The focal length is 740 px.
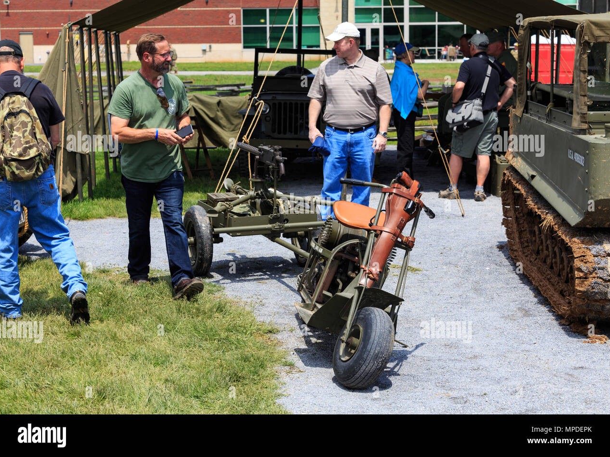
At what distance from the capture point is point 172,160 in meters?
6.00

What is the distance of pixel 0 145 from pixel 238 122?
7768 millimetres

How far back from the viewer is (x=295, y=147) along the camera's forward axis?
1160cm

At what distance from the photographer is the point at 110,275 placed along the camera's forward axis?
693cm

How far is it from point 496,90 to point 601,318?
5.82 m

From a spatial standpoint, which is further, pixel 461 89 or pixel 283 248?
pixel 461 89

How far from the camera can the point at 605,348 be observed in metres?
5.13

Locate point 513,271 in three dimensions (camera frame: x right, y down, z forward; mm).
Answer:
(2025, 416, 7173)

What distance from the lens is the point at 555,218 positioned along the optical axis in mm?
5954

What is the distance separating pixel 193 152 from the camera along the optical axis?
15570 millimetres

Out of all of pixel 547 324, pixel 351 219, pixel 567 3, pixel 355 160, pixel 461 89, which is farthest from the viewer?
pixel 567 3

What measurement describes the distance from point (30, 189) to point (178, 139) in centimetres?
117

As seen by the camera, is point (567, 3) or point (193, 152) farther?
point (567, 3)

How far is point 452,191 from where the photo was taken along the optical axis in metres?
10.8

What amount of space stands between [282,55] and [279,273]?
33.9 metres

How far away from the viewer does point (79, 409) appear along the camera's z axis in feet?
13.3

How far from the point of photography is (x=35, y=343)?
16.5 ft

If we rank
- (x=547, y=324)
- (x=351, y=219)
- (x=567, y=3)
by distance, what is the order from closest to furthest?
(x=351, y=219) < (x=547, y=324) < (x=567, y=3)

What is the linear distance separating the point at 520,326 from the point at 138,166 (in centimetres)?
323

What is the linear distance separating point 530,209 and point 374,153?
1622 mm

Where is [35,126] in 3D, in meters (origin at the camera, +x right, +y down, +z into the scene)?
(-1.90, -0.71, 5.19)

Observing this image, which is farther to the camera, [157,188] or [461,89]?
[461,89]

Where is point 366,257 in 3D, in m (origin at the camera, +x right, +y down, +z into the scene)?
(0.38, 0.18, 4.56)
